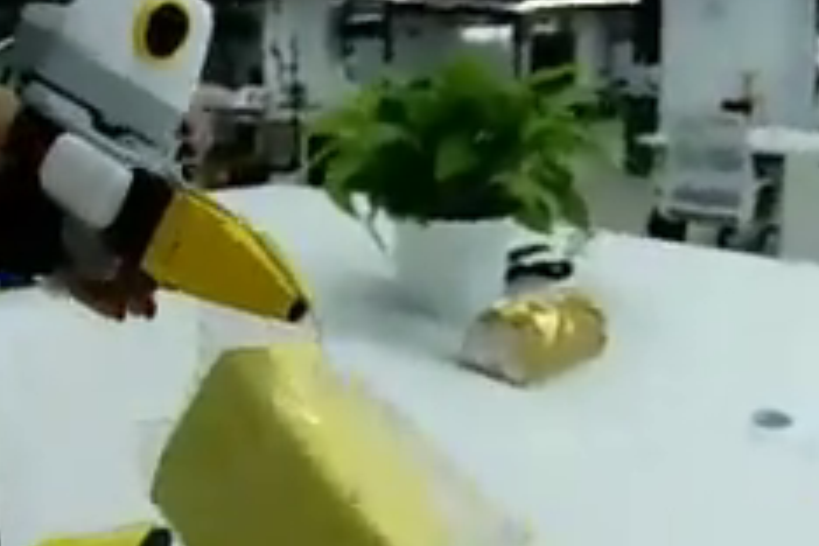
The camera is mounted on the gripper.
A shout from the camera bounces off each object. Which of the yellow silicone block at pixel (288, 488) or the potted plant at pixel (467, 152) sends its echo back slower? The potted plant
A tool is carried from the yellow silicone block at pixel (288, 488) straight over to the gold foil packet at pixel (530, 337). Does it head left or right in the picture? Right
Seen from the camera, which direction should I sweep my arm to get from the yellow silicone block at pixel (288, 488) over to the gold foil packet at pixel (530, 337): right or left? Right
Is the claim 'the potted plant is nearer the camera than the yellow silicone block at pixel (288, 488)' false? Yes
